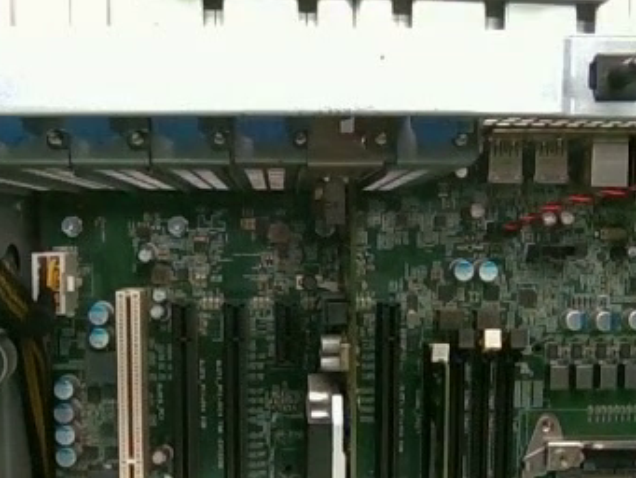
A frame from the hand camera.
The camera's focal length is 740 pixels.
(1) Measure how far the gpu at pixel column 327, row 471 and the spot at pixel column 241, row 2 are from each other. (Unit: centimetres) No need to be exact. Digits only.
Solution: 20
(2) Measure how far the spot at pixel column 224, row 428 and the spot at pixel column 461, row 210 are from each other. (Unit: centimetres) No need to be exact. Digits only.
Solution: 13
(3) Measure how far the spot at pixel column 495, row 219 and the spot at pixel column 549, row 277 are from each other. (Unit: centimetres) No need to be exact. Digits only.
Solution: 3
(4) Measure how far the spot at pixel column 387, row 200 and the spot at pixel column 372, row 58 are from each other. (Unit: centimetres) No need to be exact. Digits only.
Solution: 15
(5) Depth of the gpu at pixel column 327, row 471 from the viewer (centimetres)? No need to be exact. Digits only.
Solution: 22
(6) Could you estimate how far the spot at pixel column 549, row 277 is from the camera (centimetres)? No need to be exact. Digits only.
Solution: 30
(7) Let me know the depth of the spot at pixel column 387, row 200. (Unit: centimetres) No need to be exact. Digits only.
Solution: 30
